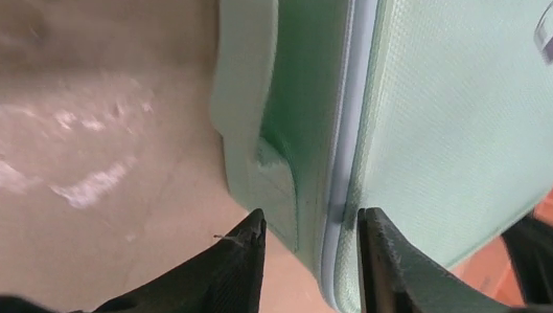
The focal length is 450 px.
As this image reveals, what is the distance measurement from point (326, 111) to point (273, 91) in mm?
33

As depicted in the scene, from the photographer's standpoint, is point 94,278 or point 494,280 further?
point 494,280

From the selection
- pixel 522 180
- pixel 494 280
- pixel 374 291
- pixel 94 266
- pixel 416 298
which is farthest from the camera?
pixel 494 280

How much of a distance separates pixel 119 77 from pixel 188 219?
82 mm

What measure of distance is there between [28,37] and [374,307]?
137 mm

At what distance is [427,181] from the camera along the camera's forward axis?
17.0cm

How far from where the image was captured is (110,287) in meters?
0.224

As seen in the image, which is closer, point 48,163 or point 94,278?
point 48,163

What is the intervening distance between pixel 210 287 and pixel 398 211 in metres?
0.099

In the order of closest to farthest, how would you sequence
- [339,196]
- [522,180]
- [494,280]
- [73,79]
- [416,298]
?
[416,298] → [339,196] → [73,79] → [522,180] → [494,280]

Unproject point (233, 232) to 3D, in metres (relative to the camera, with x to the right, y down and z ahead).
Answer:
(-0.011, 0.020, 0.124)

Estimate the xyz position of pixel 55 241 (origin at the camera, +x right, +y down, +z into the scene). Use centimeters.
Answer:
(-8.8, 3.4, 19.7)

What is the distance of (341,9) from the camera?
4.62 inches

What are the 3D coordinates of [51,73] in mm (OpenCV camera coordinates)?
(-76, -29, 165)

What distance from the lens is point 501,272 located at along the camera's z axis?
505 mm

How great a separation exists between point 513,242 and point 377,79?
0.805 ft

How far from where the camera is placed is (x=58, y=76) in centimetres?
16.7

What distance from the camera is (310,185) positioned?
15.2 centimetres

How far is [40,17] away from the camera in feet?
0.508

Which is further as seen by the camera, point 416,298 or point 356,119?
point 356,119

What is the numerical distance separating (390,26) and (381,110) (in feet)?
0.083

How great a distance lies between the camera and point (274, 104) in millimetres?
162

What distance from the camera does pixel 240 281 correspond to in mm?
109
